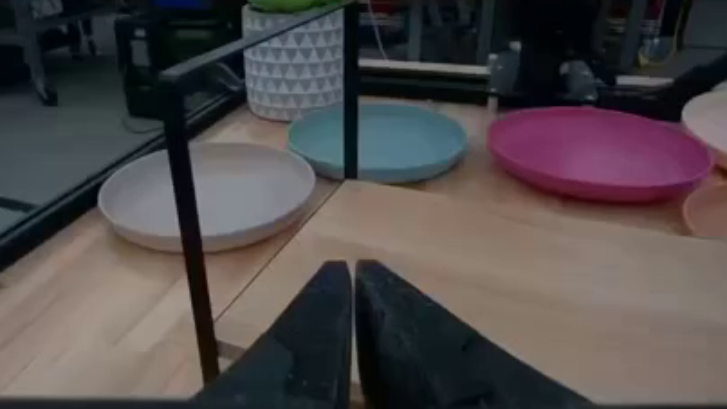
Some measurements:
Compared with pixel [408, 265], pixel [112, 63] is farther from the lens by 403.2 centimeters.
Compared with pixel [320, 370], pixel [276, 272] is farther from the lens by 26.8 centimeters.
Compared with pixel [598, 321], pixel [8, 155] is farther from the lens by 254.9 centimeters.
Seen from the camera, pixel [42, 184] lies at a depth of 256.9 centimeters.
